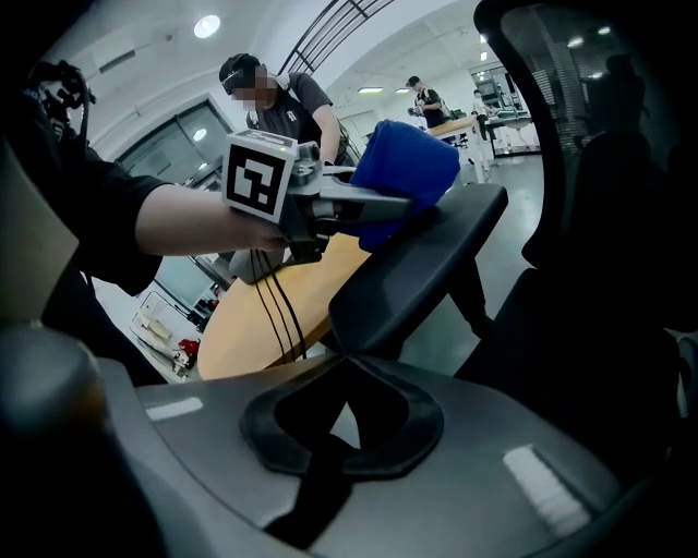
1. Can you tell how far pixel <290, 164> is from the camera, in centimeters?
10.3
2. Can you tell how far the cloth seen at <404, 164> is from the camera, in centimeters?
13.2
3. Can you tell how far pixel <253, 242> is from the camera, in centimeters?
16.8
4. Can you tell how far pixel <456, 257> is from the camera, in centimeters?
11.7
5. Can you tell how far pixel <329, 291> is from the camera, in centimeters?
29.1
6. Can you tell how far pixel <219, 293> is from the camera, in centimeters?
331.9
